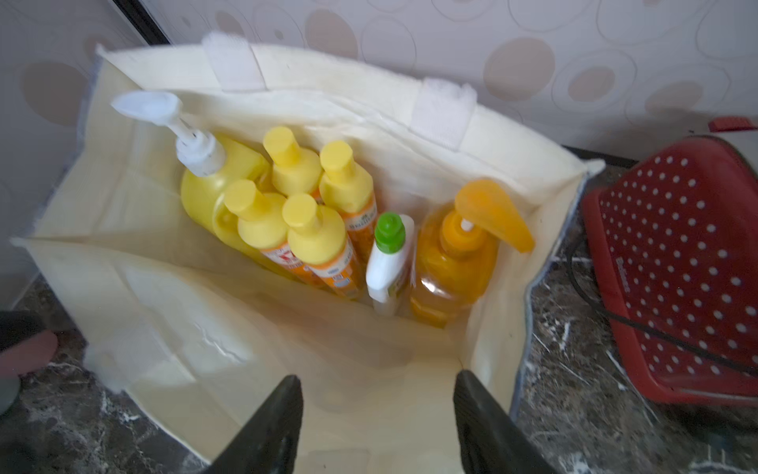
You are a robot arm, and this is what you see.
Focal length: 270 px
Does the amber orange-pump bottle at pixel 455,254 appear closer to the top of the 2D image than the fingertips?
yes
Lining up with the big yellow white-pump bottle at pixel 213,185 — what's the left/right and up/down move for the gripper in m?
left: 0.155 m, up: 0.017 m
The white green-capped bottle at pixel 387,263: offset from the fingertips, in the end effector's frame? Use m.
right: 0.008 m, down: 0.055 m, forward: 0.166 m
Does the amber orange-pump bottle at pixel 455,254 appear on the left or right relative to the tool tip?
right
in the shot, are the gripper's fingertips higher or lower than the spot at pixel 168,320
lower
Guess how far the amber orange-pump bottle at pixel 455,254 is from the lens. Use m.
approx. 0.212 m
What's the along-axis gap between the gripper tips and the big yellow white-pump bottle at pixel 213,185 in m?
approx. 0.176 m
